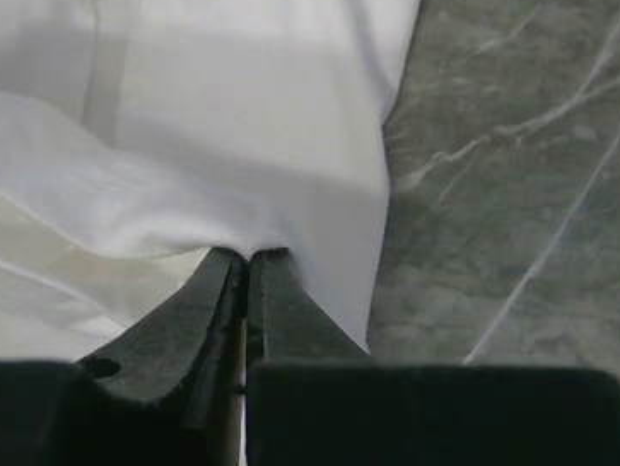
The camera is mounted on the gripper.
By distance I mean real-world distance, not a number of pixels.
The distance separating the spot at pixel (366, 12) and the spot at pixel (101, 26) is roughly 0.10 meters.
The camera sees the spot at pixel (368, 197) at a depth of 0.26 meters.
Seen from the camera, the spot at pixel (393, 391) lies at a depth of 0.03 meters.
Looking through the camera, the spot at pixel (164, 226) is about 0.15 meters away.
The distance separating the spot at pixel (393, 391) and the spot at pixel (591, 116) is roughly 0.25 meters.
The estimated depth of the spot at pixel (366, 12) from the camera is 0.25 meters.
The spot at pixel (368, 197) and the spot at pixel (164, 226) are 0.13 meters apart.
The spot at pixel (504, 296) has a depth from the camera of 0.27 meters.
